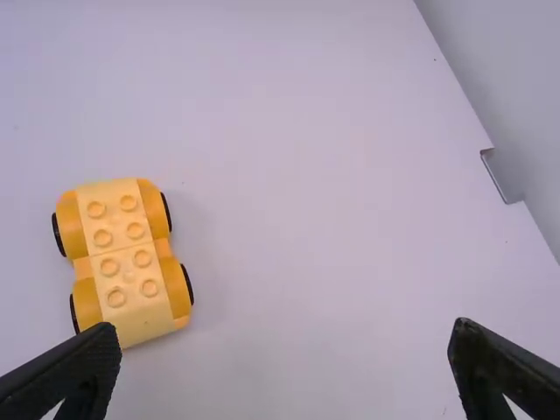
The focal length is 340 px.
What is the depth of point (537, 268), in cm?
33.6
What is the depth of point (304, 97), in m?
0.313
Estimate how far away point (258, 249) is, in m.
0.244
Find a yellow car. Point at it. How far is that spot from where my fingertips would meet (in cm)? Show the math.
Where the fingertips would meet: pixel (283, 339), depth ~ 9.5 cm
Yellow car: pixel (111, 225), depth ~ 17.9 cm
Ahead = object depth - fingertip depth = 17.9 - 9.5 = 8.4 cm
Right of the fingertips ~ -8.9 cm
Down from the fingertips ~ -2.9 cm
Distance = sqrt(ahead**2 + right**2 + down**2) = sqrt(8.4**2 + (-8.9)**2 + (-2.9)**2) = 12.6 cm
